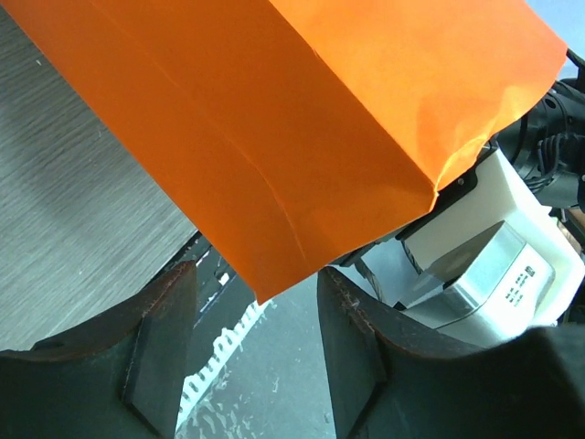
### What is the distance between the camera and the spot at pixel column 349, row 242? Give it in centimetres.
I'd estimate 13.0 cm.

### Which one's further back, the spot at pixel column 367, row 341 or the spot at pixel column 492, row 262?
The spot at pixel column 492, row 262 is farther.

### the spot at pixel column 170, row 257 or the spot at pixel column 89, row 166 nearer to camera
I'd say the spot at pixel column 89, row 166.

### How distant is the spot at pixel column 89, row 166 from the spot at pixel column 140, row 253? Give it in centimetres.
7.9 cm

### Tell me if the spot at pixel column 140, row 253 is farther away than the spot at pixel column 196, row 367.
Nope.

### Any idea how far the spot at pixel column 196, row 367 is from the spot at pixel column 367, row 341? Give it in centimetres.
Around 32.5 cm, point to point.

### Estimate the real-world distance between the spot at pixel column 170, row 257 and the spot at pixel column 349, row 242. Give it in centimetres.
That's roughly 23.8 cm.

